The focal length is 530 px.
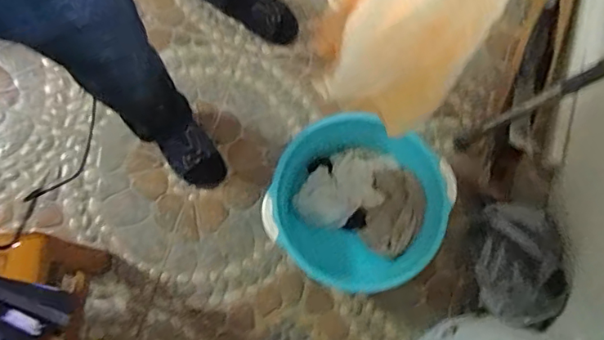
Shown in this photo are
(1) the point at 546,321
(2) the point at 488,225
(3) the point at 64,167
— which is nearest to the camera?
(1) the point at 546,321

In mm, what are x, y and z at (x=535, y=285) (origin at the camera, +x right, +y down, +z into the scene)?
(434, 215, 989)

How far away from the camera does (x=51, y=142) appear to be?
120.8 cm

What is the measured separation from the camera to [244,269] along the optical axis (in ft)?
3.735

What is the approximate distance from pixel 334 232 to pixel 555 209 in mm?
445

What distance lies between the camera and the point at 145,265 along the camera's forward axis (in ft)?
3.739

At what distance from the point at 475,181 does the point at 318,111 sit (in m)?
0.376

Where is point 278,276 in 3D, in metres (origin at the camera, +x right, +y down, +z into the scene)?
(-0.051, 0.228, 1.132)

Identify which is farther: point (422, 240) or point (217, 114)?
point (217, 114)

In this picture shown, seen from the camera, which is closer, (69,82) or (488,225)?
(488,225)

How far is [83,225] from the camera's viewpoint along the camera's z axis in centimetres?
116.4

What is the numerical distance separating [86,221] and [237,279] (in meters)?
0.361

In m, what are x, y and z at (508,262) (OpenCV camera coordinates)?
(0.403, 0.181, 1.037)

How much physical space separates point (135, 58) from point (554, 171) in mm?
898

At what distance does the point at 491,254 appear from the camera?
1069 millimetres

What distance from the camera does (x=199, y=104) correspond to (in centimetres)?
122.8

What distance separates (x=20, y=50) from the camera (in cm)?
126.8

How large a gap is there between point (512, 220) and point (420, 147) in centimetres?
22.8

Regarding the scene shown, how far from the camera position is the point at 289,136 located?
1.205m

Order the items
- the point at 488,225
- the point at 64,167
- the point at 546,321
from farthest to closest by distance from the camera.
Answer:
the point at 64,167, the point at 488,225, the point at 546,321

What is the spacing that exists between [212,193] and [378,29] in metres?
0.811

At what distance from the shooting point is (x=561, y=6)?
1228mm

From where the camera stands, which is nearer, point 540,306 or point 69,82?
point 540,306
